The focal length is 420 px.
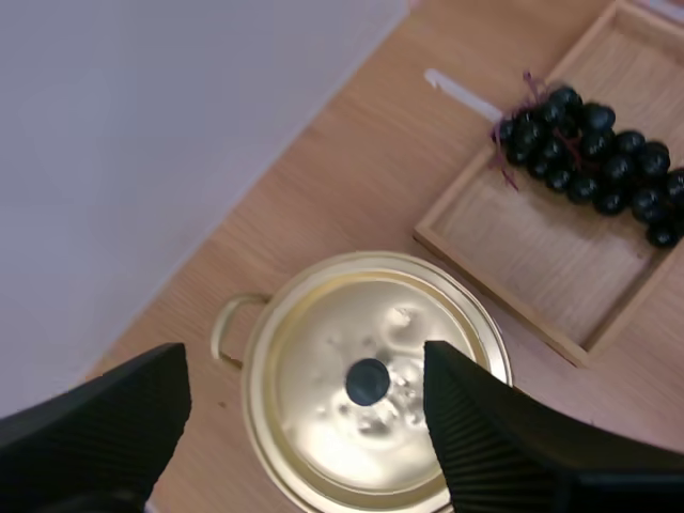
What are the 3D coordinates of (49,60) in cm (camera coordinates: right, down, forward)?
(-13.7, -8.9, 18.8)

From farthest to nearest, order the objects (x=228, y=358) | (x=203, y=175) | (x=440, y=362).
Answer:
1. (x=203, y=175)
2. (x=228, y=358)
3. (x=440, y=362)

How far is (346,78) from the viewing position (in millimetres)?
393

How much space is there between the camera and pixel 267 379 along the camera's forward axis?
0.276 metres

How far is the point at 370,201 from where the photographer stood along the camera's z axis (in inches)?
14.39

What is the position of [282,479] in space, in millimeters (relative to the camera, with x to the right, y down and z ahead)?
(-42, 141, 260)

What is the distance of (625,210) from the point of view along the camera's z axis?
319mm

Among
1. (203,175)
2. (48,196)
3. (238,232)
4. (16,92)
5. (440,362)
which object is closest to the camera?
(440,362)

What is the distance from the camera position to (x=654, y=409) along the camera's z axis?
0.973 ft

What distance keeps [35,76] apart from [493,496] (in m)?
0.239

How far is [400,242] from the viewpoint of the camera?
0.354m

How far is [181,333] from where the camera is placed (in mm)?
368

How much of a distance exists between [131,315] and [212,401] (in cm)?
10.9

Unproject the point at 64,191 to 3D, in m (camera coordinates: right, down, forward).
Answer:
(-0.165, -0.037, 0.239)

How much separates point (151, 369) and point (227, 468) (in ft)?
0.944

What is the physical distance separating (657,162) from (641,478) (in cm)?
29.7

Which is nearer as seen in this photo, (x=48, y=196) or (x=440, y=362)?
(x=440, y=362)

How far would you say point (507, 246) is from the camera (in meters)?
0.330

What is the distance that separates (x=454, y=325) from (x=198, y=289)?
9.13 inches

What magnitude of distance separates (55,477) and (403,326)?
0.220 metres

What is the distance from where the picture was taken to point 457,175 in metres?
0.357

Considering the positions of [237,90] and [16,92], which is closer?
[16,92]

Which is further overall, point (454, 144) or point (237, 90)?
point (454, 144)
